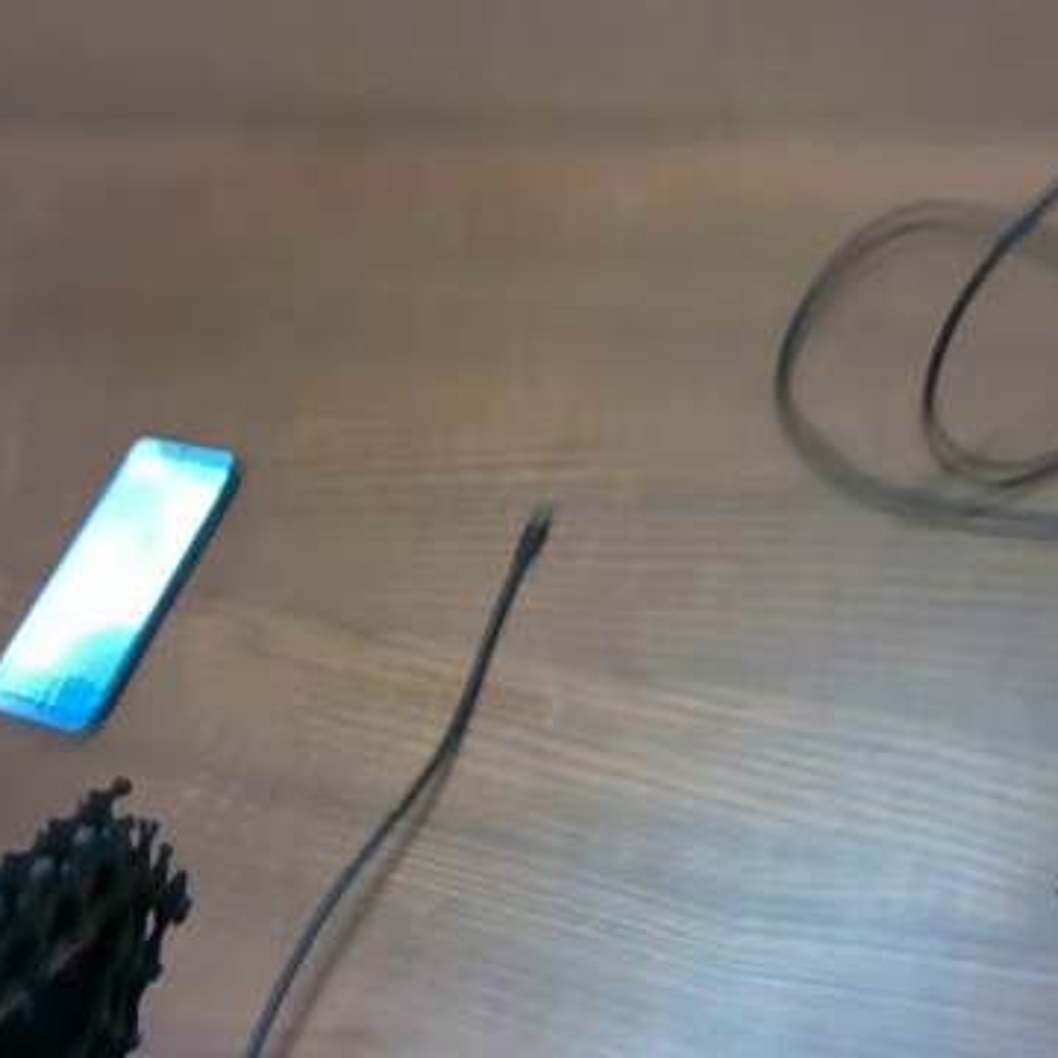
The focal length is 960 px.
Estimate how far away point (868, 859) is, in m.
0.375
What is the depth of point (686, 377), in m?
0.512
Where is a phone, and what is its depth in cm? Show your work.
Location: (63, 671)
Edges: (32, 720), (195, 448)
Size in pixels = sqrt((195 - 32)^2 + (720 - 448)^2) = 317 px
Actual size ≈ 16.3 cm
Depth = focal length * actual size / size in pixels = 960 * 16.3 / 317 = 49.4 cm
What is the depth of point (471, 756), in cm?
42.5
